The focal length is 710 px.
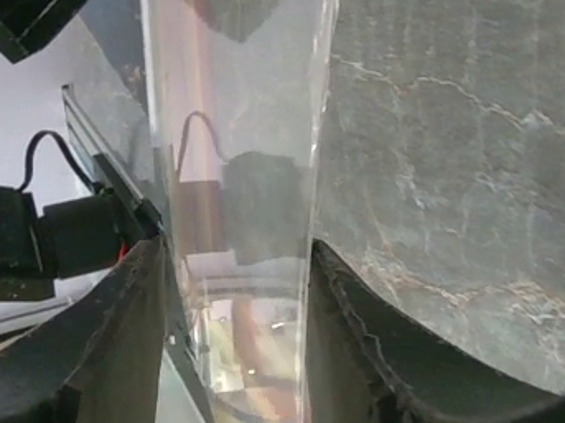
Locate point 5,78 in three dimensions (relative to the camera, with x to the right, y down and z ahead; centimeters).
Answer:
(-32.2, -15.5, 80.1)

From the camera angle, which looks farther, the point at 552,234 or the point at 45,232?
the point at 45,232

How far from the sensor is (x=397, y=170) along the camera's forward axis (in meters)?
0.200

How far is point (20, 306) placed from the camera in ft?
2.902

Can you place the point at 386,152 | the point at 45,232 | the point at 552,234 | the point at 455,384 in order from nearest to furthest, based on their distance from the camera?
1. the point at 455,384
2. the point at 552,234
3. the point at 386,152
4. the point at 45,232

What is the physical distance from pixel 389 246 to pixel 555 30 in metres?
0.091

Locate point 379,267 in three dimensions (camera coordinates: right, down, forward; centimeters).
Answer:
(3.0, 1.7, 22.4)

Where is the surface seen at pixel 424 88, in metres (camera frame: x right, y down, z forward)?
(0.035, -0.031, 0.180)

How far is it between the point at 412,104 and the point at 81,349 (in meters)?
0.123

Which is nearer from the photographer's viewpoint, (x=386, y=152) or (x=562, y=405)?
(x=562, y=405)

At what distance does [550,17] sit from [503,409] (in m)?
0.095

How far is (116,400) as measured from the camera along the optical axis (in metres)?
0.088

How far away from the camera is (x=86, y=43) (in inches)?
24.29

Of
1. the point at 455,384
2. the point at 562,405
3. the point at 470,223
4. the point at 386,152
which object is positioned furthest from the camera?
the point at 386,152

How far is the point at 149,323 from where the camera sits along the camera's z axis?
4.57 inches

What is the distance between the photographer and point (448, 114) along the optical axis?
0.569 feet

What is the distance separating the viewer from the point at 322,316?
10.8 cm

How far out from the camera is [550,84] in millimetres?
142

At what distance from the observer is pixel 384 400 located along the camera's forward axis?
0.070m

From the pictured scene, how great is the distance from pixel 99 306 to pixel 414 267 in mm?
120

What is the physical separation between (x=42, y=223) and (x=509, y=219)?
450 millimetres

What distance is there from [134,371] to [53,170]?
0.813 meters

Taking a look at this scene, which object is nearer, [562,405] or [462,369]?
[562,405]
